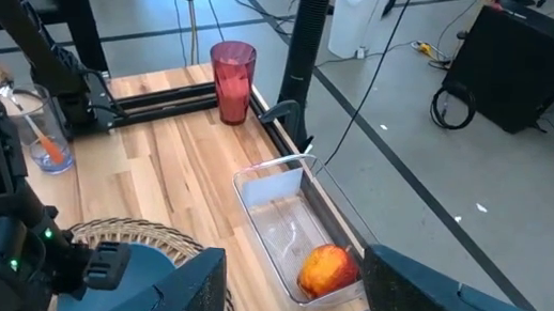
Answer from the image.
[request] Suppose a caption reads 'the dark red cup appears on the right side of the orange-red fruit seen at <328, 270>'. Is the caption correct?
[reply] no
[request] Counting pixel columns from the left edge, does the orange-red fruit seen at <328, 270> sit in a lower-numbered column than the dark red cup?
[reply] no
